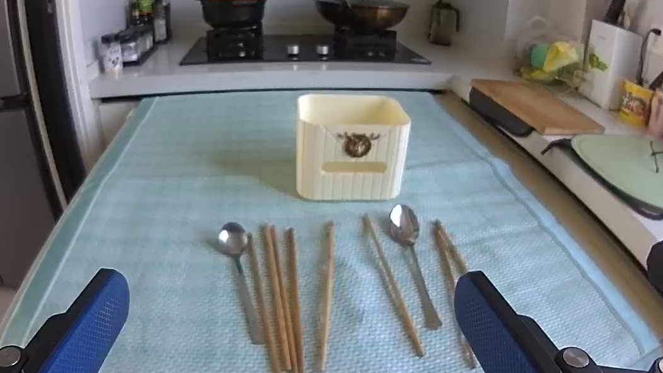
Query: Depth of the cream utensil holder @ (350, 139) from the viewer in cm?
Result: I'd estimate 52.8 cm.
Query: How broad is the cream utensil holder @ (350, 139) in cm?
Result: 15.5 cm wide.
